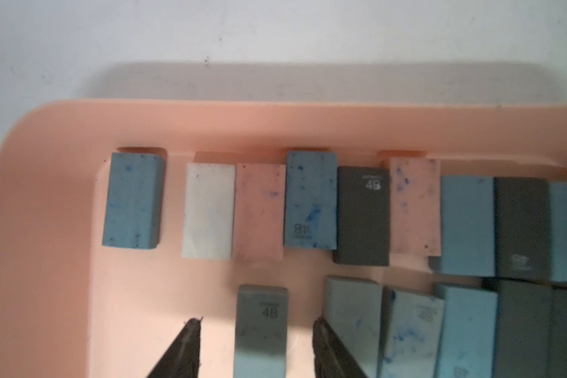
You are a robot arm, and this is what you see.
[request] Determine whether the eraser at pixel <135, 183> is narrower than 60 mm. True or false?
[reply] True
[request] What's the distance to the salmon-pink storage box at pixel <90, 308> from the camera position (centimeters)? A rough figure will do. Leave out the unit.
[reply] 12
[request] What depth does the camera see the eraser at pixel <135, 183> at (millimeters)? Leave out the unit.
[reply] 113
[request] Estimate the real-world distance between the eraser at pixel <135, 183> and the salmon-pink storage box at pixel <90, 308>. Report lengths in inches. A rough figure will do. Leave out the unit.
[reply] 3
